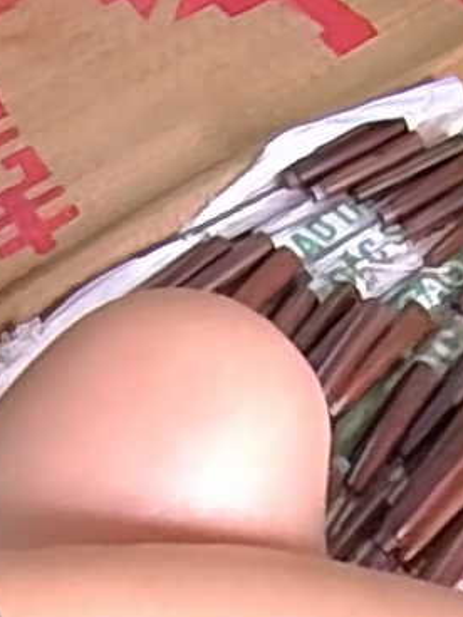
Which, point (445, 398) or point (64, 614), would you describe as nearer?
point (64, 614)

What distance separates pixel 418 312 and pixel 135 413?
1.512 ft

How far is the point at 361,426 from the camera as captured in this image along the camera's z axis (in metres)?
0.752

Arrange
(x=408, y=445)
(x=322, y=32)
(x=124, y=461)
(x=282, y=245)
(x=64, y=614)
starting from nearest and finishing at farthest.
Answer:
1. (x=64, y=614)
2. (x=124, y=461)
3. (x=408, y=445)
4. (x=282, y=245)
5. (x=322, y=32)

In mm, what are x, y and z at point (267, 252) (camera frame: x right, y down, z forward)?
(28, -43, 814)

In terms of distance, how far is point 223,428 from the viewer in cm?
35.3

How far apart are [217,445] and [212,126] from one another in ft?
1.960

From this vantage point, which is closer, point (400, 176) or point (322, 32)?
point (400, 176)

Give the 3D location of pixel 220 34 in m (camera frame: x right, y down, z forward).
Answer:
(-0.010, -0.254, 0.971)

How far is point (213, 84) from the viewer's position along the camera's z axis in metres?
0.937

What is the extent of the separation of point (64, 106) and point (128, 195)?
122 mm

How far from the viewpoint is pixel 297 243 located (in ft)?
2.733

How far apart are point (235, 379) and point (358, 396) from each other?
409 mm

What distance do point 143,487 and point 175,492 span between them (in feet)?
0.033

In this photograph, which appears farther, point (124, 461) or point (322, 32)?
point (322, 32)

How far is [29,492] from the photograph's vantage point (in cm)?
34.7

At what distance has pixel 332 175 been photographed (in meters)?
0.859

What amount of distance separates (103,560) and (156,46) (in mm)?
743

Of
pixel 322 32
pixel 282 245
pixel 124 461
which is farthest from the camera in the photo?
pixel 322 32

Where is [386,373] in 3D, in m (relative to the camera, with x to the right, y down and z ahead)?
(0.110, 0.044, 0.768)

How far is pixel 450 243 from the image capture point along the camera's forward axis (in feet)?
2.696

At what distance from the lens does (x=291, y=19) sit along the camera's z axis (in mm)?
980

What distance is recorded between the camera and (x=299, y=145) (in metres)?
0.854
